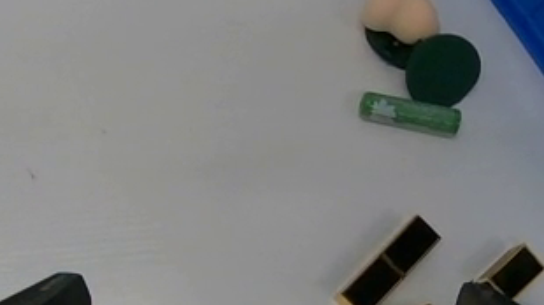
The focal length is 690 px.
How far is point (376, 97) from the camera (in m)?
0.464
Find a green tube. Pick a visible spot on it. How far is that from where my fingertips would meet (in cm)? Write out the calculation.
Where the fingertips would meet: at (266, 293), depth: about 14.9 cm
Green tube: at (383, 109), depth: about 46.3 cm
Ahead = object depth - fingertip depth = 46.3 - 14.9 = 31.4 cm
Right of the fingertips: about 6.6 cm
Down from the fingertips: about -8.9 cm
Total distance = sqrt(ahead^2 + right^2 + down^2) = sqrt(31.4^2 + 6.6^2 + (-8.9)^2) = 33.3 cm
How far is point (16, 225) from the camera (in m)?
0.420
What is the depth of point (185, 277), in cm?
42.9
